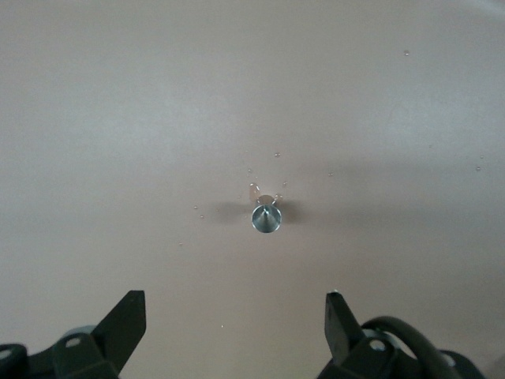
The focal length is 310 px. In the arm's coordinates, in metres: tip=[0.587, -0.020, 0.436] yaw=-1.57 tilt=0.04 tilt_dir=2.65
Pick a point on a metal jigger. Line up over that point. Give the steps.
Metal jigger: pixel (267, 219)
Going straight down, the gripper lands at: (254, 196)
Offset right in the picture ≈ 0.025 m
Offset up in the picture ≈ -0.024 m
Picture right, in the arm's axes = (cos(yaw), sin(yaw)) = (cos(-1.57), sin(-1.57)) = (0.001, -1.000)
Picture up, in the arm's axes = (-sin(yaw), cos(yaw)) = (1.000, 0.001)
Move = offset right × picture right + offset up × picture up = 0.025 × (0.001, -1.000) + (-0.024) × (1.000, 0.001) = (-0.024, -0.025) m
Goal = tip + move = (0.587, -0.020) + (-0.024, -0.025) = (0.563, -0.045) m
Length of the move = √((-0.024)² + (-0.025)²) = 0.035 m
Lined up before moving (within 0.02 m)? 0.035 ≥ 0.02, so no
